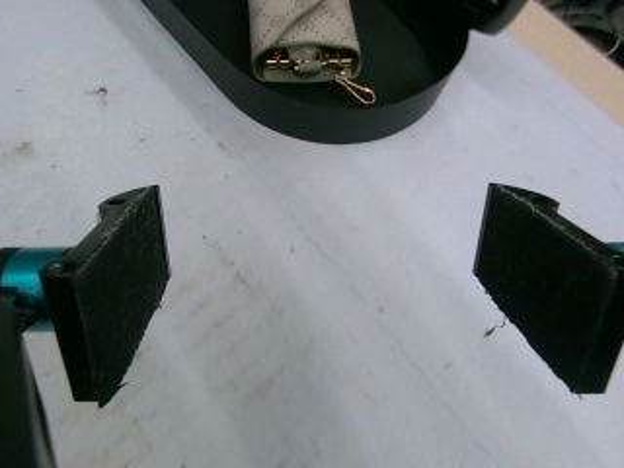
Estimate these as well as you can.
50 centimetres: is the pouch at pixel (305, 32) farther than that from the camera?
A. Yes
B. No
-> B.
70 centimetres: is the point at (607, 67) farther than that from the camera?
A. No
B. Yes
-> A.
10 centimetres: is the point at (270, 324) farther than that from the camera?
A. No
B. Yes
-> B.
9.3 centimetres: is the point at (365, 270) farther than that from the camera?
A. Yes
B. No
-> A.
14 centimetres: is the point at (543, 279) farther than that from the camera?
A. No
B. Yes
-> A.
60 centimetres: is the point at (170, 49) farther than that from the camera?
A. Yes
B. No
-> B.
